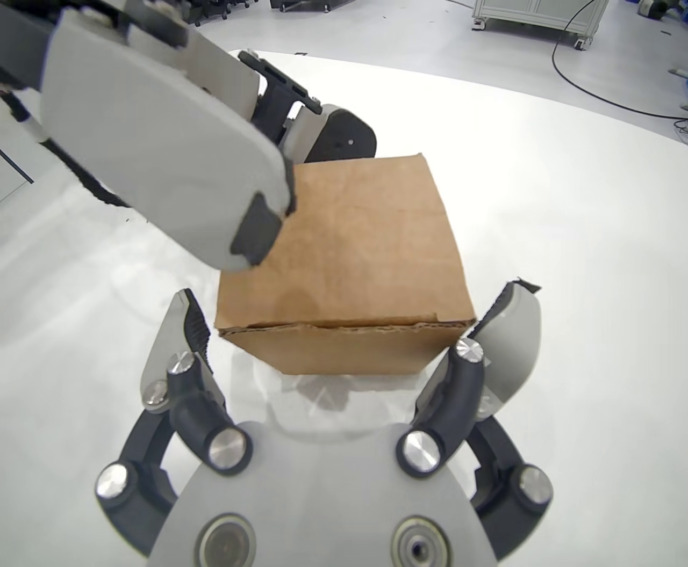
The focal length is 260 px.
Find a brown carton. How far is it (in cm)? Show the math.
Position in the image: (359, 286)
Opposite edges: (220, 278), (460, 261)
Size in pixels = √((460 − 220)² + (278 − 261)²) = 241 px
True size ≈ 8.0 cm
Depth = focal length × true size / size in pixels = 260 × 8.0 / 241 = 8.6 cm
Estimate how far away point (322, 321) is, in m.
0.08
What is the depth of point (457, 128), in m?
0.25
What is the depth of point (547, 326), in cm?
15.4
